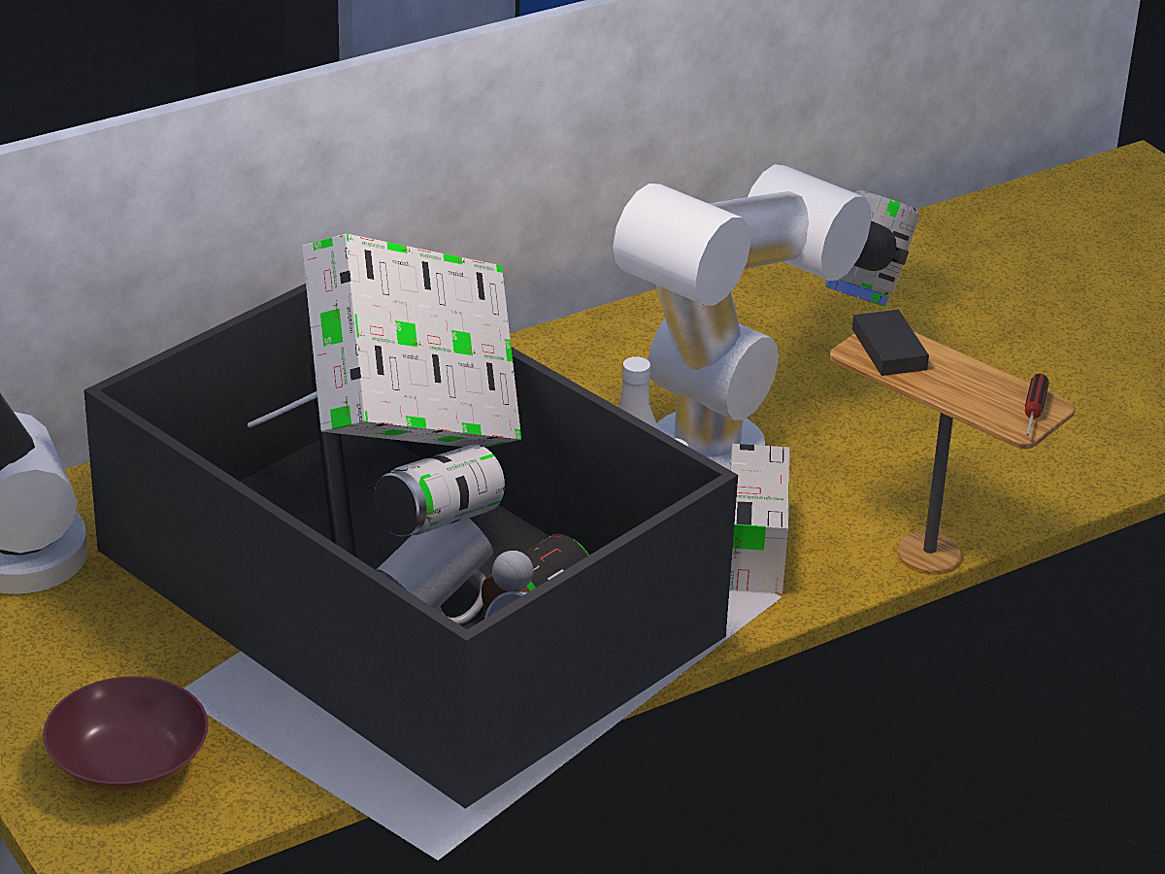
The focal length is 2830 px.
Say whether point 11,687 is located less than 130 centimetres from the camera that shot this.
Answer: no
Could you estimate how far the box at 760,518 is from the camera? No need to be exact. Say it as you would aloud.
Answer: three hundred fourteen centimetres
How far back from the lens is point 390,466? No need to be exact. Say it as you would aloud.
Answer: three hundred thirty-six centimetres
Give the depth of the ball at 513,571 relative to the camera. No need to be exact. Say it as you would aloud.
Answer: two hundred ninety-one centimetres
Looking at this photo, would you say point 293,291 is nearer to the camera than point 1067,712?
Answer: yes
